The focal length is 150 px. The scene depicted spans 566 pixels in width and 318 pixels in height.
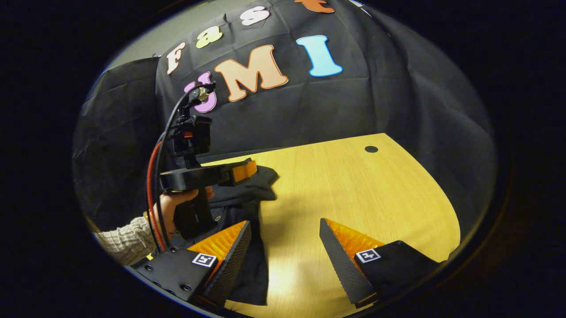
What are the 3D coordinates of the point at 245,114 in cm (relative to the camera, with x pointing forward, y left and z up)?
(75.2, 19.8, 37.6)

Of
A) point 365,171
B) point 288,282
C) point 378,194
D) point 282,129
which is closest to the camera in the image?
point 288,282

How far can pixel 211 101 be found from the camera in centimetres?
74.3

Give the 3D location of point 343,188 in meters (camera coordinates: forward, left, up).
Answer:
(0.362, -0.170, -0.048)

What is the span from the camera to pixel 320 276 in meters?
0.19

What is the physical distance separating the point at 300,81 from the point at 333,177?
53.8cm

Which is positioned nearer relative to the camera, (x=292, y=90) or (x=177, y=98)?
(x=292, y=90)

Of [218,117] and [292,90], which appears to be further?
[218,117]

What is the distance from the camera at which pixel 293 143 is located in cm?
77.6

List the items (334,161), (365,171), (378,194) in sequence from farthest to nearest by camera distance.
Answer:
1. (334,161)
2. (365,171)
3. (378,194)

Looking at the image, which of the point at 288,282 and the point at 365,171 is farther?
the point at 365,171

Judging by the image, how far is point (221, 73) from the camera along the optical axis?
0.61m

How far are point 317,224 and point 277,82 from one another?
28.21 inches

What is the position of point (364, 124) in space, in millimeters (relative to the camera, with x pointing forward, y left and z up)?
(596, -411, 268)

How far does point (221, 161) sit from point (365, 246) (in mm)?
841

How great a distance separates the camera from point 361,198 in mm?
314

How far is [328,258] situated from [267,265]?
0.12 metres

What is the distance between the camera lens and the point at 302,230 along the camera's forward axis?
0.29 metres

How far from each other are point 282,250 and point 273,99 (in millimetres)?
732

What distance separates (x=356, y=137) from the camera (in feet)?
1.96

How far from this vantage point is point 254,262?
0.24 metres

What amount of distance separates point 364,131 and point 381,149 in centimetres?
20.6

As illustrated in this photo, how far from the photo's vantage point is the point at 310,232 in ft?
0.92
